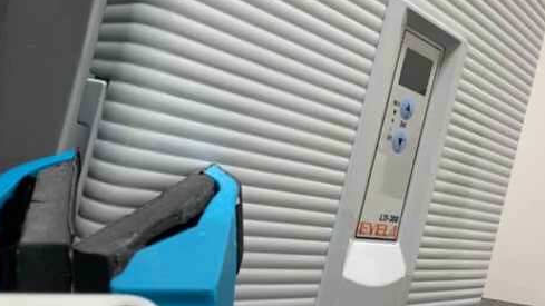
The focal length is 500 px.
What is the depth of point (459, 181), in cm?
32.0
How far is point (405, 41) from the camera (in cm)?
26.5
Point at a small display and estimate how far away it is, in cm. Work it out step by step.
Position in the image: (416, 68)
Opposite edges: (411, 89), (420, 55)
Size in the image = √((420 - 411)² + (89 - 55)²) = 35 px
Actual size ≈ 2.0 cm
Distance = focal length · actual size / size in the image = 500 · 2.0 / 35 = 28.6 cm
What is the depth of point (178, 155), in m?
0.191
